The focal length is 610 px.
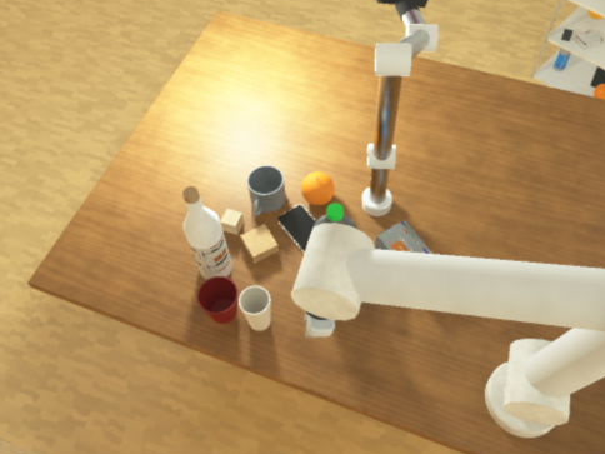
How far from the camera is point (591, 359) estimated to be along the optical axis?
91.2 cm

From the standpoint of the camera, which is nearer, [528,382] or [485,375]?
[528,382]

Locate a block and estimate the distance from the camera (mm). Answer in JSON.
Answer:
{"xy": [231, 221], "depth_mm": 1435}

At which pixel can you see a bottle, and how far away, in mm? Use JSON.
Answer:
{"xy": [205, 237], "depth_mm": 1238}

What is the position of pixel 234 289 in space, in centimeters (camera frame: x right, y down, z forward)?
(-14.7, 13.3, 131.3)

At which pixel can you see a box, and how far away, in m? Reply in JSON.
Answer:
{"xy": [259, 243], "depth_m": 1.413}

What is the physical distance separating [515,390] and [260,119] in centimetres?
94.6

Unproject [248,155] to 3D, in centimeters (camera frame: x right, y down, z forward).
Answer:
(-14.3, -18.7, 158.7)

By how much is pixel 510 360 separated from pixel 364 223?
475mm

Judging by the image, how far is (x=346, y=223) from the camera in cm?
114.4

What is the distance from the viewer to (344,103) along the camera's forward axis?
1669 millimetres

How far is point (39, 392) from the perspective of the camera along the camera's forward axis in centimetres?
204.7

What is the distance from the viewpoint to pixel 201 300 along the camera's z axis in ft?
4.281

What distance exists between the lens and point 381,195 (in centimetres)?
142.0

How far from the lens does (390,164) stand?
1306mm

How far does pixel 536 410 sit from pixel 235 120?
1.026m

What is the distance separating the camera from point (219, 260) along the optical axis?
4.365 feet

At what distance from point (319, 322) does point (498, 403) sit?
402 millimetres

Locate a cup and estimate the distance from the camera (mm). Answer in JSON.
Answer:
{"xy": [255, 304], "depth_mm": 1321}
